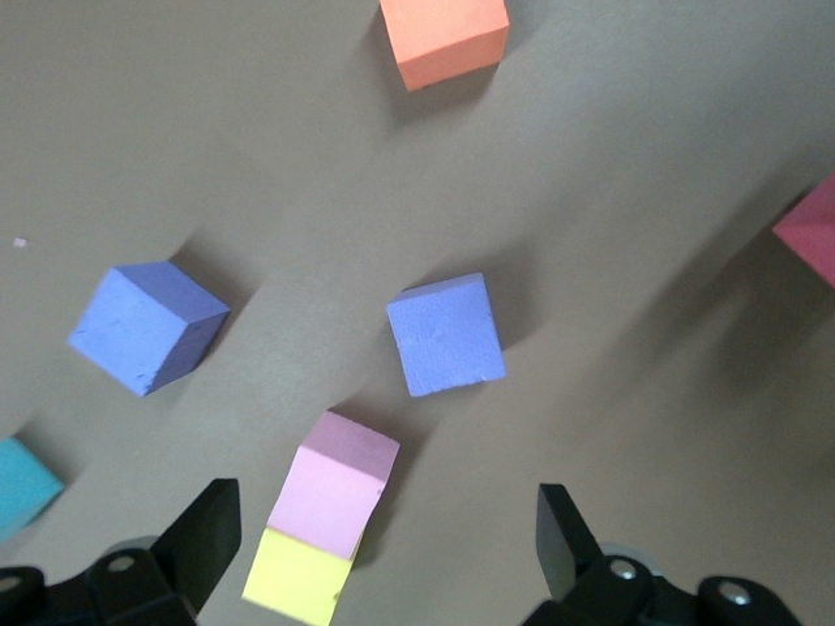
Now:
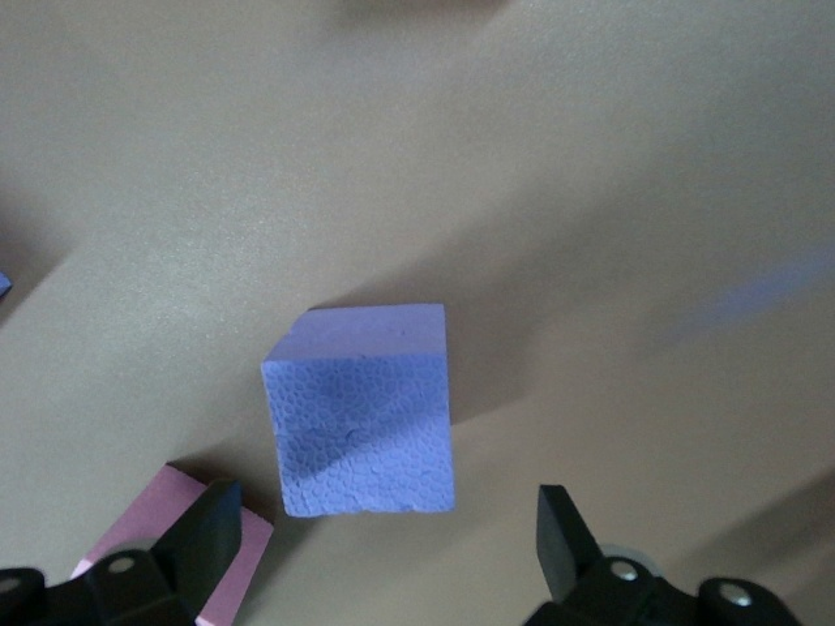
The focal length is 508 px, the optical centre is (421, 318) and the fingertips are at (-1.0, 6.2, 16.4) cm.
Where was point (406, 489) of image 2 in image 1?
[476, 367]
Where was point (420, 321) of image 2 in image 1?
[469, 278]
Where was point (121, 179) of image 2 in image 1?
[286, 237]
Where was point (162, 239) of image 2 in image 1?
[311, 266]
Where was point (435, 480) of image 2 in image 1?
[491, 358]
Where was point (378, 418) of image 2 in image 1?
[452, 325]
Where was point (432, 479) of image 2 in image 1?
[489, 357]
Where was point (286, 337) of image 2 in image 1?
[395, 297]
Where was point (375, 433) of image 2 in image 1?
[452, 335]
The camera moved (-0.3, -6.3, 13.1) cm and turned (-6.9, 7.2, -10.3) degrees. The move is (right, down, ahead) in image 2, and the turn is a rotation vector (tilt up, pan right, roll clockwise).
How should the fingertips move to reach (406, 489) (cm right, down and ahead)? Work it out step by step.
Match in image 1: (476, 367)
Lens distortion: small
With the camera's turn undone = (476, 367) rotated by (6.9, -7.2, 10.3) degrees = (408, 309)
Parallax in y = 309 - 489 = -180 px
Pixels from centre = 309 - 318 = -9 px
Depth = (focal length × move down - pixels from centre × move ahead) / parallax = (508 × (-6.3) - (-9) × 13.1) / (-180) = (-3200.4 - (-117.9)) / (-180) = -3082.5 / (-180) = 17.1 cm
Right of the camera = (x - centre x) × depth / focal length = (406 - 421) × 17.1 / 508 = -0.5 cm
Down from the camera = (y - centre y) × depth / focal length = (489 - 318) × 17.1 / 508 = 5.8 cm
Offset = (right, down, depth) - fingertips = (-0.5, 5.8, 17.1) - (-1.0, 6.2, 16.4) = (0.5, -0.4, 0.7) cm
Would the fingertips close on that exact spot? maybe
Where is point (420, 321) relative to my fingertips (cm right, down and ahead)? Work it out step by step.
Match in image 1: (469, 278)
Lens distortion: small
With the camera's turn undone = (469, 278) rotated by (6.9, -7.2, 10.3) degrees = (418, 220)
Parallax in y = 220 - 321 = -101 px
Pixels from centre = 220 - 318 = -98 px
Depth = (focal length × move down - pixels from centre × move ahead) / parallax = (508 × (-6.3) - (-98) × 13.1) / (-101) = (-3200.4 - (-1283.8)) / (-101) = -1916.6 / (-101) = 19.0 cm
Right of the camera = (x - centre x) × depth / focal length = (420 - 421) × 19.0 / 508 = 0.0 cm
Down from the camera = (y - centre y) × depth / focal length = (321 - 318) × 19.0 / 508 = 0.1 cm
Offset = (right, down, depth) - fingertips = (0.0, 0.1, 19.0) - (-1.0, 6.2, 16.4) = (1.0, -6.1, 2.6) cm
Would the fingertips close on that exact spot? no
